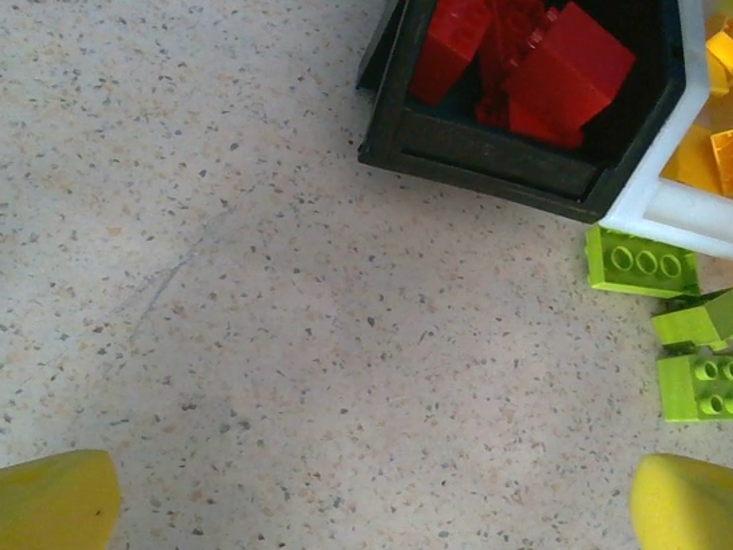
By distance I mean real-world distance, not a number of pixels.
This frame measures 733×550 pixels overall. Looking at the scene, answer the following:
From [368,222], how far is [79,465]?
6.78 inches

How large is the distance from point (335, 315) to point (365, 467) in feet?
0.209

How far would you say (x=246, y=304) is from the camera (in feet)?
0.694

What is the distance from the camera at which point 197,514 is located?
18.5cm

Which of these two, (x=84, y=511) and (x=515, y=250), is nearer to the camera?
(x=84, y=511)

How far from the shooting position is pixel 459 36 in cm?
23.0

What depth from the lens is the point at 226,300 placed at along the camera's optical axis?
0.210 meters

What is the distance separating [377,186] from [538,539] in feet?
0.567

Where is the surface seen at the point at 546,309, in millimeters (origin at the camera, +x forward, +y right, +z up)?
(256, 89, -17)

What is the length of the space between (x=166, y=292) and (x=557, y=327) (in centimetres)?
18.1

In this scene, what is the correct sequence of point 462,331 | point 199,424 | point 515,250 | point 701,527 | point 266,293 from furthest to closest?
point 515,250 > point 462,331 > point 266,293 > point 199,424 > point 701,527

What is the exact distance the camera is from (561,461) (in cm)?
23.6

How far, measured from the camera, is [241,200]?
0.732 feet

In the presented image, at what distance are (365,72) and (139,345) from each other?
0.154 metres

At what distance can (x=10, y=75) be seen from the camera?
0.207 metres

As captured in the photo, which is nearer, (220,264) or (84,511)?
(84,511)

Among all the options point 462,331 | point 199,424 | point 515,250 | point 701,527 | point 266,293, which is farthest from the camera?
point 515,250

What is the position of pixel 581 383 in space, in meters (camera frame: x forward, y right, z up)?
(0.251, 0.104, -0.053)

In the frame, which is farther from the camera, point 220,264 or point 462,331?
point 462,331

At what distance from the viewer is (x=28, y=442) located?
6.91 inches

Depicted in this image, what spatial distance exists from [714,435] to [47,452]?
30.7cm

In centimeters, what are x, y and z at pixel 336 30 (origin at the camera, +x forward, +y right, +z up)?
(26.2, -1.5, 12.2)

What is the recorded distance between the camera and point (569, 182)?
9.17 inches
